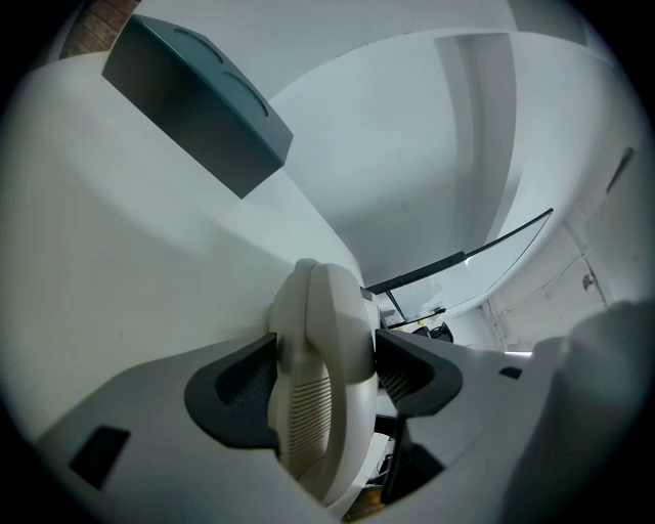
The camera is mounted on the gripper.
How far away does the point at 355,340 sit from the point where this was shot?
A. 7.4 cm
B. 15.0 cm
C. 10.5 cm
A
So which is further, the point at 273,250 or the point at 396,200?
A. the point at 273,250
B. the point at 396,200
B
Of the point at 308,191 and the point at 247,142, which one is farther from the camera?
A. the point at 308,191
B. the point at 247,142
A
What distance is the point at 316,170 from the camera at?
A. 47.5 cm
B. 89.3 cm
A
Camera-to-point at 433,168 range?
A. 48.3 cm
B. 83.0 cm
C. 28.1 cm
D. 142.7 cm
A
